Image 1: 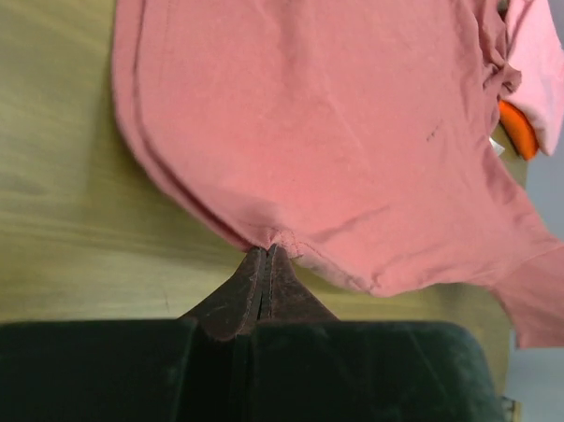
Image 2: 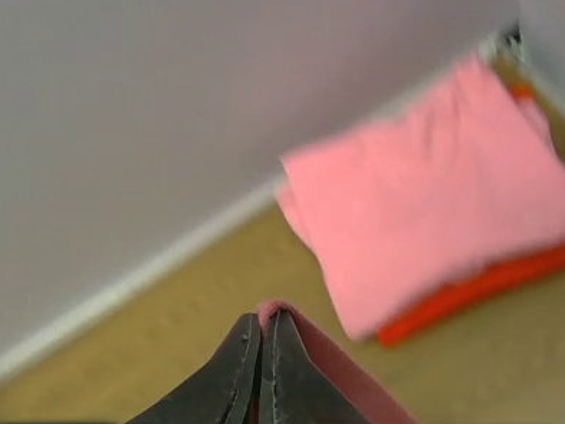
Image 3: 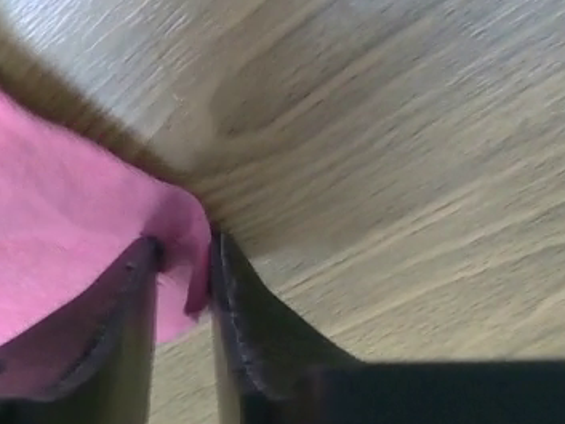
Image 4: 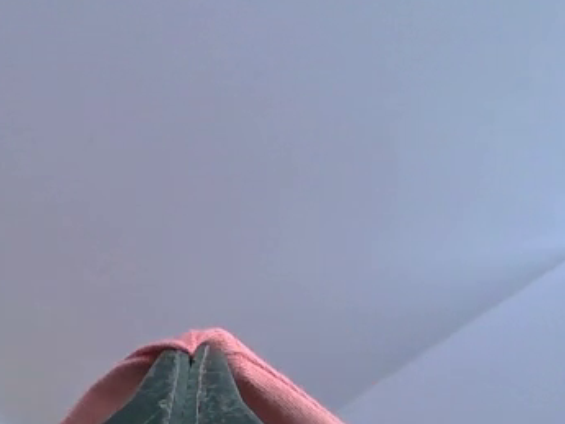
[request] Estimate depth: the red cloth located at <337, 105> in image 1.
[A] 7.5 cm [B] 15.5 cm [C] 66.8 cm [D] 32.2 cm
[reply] [D] 32.2 cm
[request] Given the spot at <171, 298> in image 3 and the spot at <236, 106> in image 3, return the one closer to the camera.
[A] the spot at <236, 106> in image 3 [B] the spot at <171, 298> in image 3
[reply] [A] the spot at <236, 106> in image 3
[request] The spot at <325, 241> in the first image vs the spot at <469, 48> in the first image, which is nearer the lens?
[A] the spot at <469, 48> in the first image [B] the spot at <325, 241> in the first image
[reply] [B] the spot at <325, 241> in the first image
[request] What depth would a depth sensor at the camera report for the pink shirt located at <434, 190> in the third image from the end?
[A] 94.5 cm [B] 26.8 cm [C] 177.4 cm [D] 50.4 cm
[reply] [D] 50.4 cm
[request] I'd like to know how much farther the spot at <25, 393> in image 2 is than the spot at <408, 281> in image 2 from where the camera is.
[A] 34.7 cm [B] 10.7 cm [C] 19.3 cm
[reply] [C] 19.3 cm
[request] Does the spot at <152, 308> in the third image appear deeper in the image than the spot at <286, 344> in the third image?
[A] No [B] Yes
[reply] [B] Yes
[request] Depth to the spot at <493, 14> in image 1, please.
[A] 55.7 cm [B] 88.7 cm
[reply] [A] 55.7 cm
